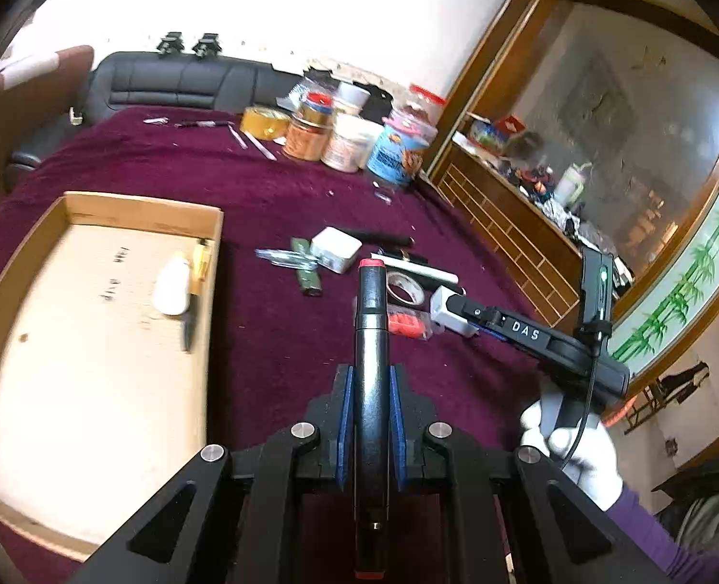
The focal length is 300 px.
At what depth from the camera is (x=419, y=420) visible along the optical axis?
8.3 cm

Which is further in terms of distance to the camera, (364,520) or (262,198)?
(262,198)

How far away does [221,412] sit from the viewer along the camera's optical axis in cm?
17.4

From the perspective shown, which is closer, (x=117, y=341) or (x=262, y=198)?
(x=117, y=341)

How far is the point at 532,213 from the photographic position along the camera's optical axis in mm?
967

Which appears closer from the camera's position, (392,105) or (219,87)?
(219,87)

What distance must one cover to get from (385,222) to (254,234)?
0.23 metres

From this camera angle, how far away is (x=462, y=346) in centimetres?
33.5

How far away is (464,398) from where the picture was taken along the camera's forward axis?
27.5cm

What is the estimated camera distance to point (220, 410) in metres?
0.17

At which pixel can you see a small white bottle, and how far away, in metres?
(172,286), 0.199 metres

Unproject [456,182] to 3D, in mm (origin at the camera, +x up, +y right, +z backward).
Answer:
(556, 487, -1364)

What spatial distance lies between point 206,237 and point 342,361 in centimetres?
19.2

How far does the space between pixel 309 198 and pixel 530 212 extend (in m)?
0.93

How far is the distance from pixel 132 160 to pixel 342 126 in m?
0.39

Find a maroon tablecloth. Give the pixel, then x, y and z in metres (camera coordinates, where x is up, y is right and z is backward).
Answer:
(280, 205), at (0.121, -0.110, -0.388)

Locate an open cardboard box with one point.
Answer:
[103, 339]

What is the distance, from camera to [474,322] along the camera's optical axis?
24.1 centimetres

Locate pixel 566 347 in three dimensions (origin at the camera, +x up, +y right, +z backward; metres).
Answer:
(-0.038, 0.145, -0.168)

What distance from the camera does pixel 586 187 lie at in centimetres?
91.5
